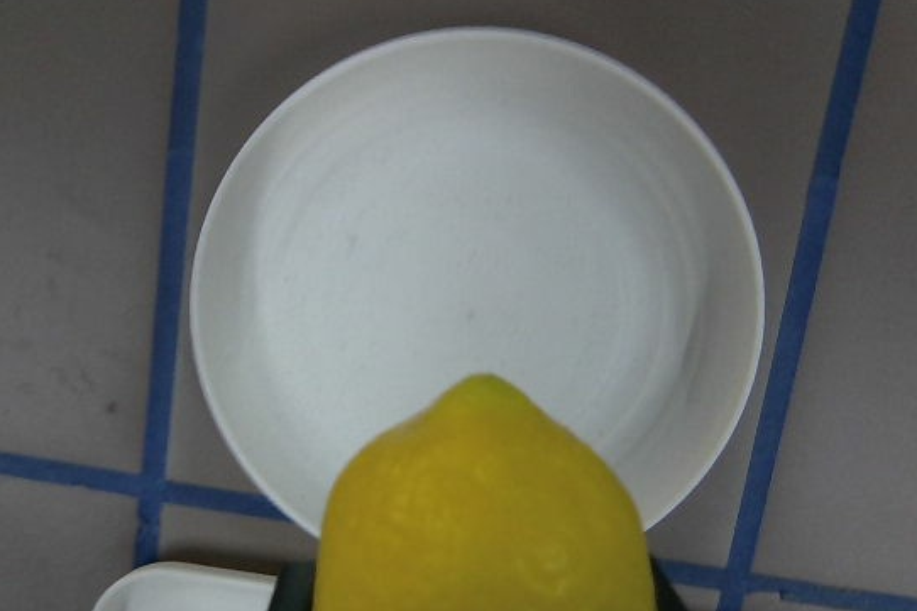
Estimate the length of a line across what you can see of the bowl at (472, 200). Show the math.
True span ≈ 19.8 cm
Opposite edges: (189, 285), (762, 273)
Span in pixels = √((762 - 189)² + (285 - 273)²) = 573 px
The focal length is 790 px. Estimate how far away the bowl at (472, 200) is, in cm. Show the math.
Depth = focal length · true span / span in pixels = 790 · 19.8 / 573 = 27.3 cm
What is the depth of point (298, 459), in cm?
29.9
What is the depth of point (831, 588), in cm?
31.4
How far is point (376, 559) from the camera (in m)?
0.13
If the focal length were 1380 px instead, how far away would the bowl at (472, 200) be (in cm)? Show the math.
Depth = focal length · true span / span in pixels = 1380 · 19.8 / 573 = 47.7 cm
